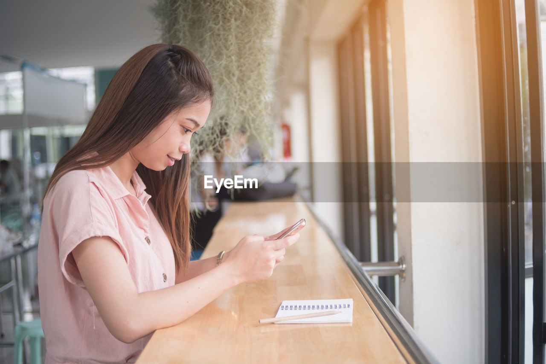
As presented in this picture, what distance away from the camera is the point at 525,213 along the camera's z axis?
1324 mm

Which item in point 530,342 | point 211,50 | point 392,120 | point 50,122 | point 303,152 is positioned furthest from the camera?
point 303,152

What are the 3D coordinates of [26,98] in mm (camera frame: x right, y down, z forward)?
(-1807, -610, 3199)

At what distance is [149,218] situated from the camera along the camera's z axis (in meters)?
1.22

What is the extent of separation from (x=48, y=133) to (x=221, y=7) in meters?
2.64

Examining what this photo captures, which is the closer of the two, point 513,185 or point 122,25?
point 513,185

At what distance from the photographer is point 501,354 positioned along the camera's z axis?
146cm

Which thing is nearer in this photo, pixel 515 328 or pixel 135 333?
pixel 135 333

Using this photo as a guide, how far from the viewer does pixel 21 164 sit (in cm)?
385

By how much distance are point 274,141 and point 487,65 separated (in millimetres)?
1008

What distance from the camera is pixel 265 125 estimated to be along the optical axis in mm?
1955

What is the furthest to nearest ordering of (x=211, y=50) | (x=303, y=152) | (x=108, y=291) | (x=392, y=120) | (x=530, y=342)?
(x=303, y=152)
(x=392, y=120)
(x=211, y=50)
(x=530, y=342)
(x=108, y=291)

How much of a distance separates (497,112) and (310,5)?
234 cm

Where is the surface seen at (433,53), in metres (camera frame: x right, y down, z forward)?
(0.55, -0.44, 1.49)

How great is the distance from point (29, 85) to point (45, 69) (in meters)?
0.21

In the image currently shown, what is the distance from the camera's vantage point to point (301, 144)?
23.3 ft

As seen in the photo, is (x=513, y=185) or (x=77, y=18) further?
(x=77, y=18)

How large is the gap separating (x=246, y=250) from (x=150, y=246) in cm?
26

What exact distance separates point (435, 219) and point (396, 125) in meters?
0.37

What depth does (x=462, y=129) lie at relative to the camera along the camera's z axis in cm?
150

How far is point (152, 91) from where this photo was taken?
0.98 m

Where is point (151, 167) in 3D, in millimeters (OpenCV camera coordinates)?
(-304, -36, 1092)

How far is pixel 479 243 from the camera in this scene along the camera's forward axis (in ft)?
4.98
